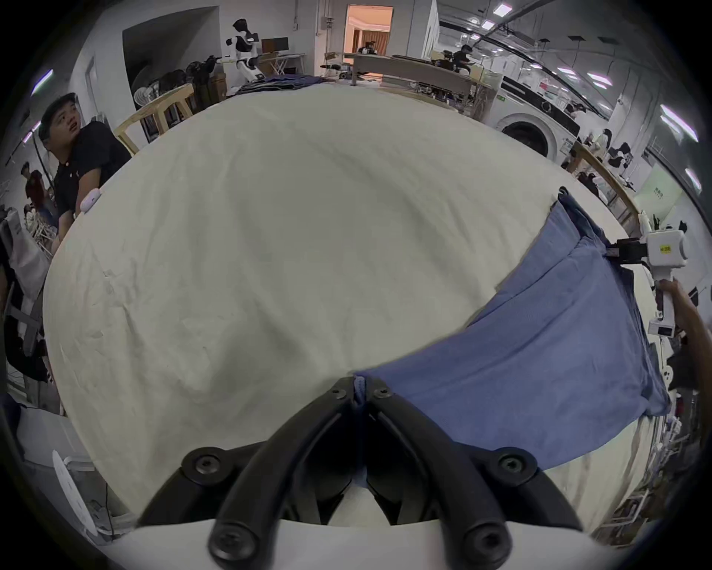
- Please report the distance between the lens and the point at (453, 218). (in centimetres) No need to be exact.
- Approx. 19 cm.
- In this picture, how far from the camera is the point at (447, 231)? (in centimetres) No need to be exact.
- Approx. 18 cm.
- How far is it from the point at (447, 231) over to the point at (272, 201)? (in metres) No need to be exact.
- Approx. 0.17 m.
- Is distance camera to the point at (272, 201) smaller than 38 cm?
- Yes.
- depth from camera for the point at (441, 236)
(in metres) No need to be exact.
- Approx. 0.18 m.
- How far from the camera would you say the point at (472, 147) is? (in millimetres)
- Approx. 332 mm.
